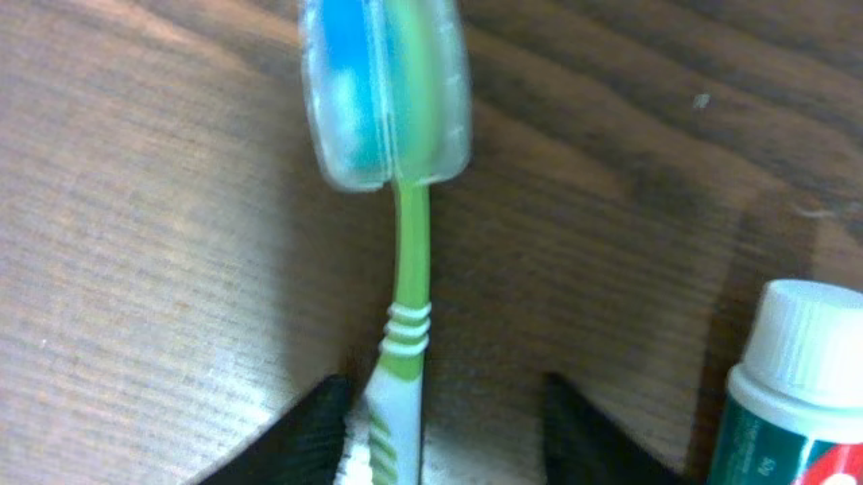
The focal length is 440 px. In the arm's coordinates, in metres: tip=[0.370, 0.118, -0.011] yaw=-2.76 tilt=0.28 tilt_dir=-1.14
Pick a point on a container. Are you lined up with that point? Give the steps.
Container: pixel (792, 419)
Spot straight below the gripper: (430, 397)
Error right in the picture ≈ 0.064 m
Error up in the picture ≈ 0.007 m (measured in the arm's xy plane; from this camera angle, the point appears below the landing spot)
Picture right, in the arm's axes = (cos(yaw), sin(yaw)) = (cos(-2.76), sin(-2.76)) = (-0.928, -0.372)
Picture up, in the arm's axes = (-sin(yaw), cos(yaw)) = (0.372, -0.928)
Move = error right · picture right + error up · picture up = 0.064 · (-0.928, -0.372) + 0.007 · (0.372, -0.928) = (-0.057, -0.030) m
Goal = tip + move = (0.370, 0.118) + (-0.057, -0.030) = (0.313, 0.088) m
Length of the move = √((-0.057)² + (-0.030)²) = 0.064 m
Lined up (within 0.02 m)? 0.064 ≥ 0.02, so no
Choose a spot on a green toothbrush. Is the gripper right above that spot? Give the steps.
Green toothbrush: pixel (384, 62)
Spot straight below the gripper: (430, 397)
Error right in the picture ≈ -0.008 m
Error up in the picture ≈ 0.066 m
Picture right, in the arm's axes = (cos(yaw), sin(yaw)) = (cos(-2.76), sin(-2.76)) = (-0.928, -0.372)
Picture up, in the arm's axes = (-sin(yaw), cos(yaw)) = (0.372, -0.928)
Move = error right · picture right + error up · picture up = -0.008 · (-0.928, -0.372) + 0.066 · (0.372, -0.928) = (0.032, -0.058) m
Goal = tip + move = (0.370, 0.118) + (0.032, -0.058) = (0.402, 0.060) m
Length of the move = √(0.032² + (-0.058)²) = 0.066 m
Lined up (within 0.02 m)? 0.066 ≥ 0.02, so no
